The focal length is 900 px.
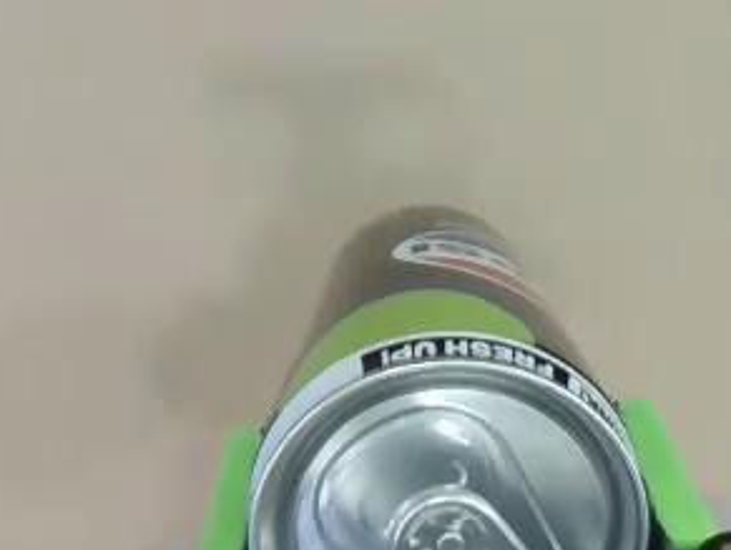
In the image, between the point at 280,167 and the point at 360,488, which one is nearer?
the point at 360,488

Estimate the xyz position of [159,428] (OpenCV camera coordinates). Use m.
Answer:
(-0.079, 0.059, 0.338)

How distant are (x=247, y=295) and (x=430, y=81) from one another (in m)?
0.106

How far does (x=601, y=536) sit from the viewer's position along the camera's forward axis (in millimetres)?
122

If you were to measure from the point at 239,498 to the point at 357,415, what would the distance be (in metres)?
0.025

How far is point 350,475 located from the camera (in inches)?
4.88

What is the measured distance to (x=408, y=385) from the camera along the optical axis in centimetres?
12.1

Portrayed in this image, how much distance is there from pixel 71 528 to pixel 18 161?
0.143 meters

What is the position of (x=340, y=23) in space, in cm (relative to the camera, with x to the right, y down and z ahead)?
(-1.0, -9.3, 32.8)

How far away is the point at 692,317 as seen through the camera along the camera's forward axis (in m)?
0.360

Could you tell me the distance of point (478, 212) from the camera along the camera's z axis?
34.3 cm

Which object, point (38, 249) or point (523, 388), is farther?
point (38, 249)

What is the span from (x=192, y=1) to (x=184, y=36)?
0.013 metres

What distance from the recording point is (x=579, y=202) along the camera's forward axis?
1.141 ft

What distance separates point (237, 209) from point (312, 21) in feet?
0.247

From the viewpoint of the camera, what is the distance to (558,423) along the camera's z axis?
0.121 m

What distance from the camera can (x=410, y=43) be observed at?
0.332 meters

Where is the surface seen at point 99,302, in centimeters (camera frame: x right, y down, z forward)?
(-9.9, 1.1, 33.0)

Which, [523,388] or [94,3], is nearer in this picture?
[523,388]

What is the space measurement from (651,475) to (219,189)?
0.235 metres

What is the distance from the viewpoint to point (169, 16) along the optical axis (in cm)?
32.0
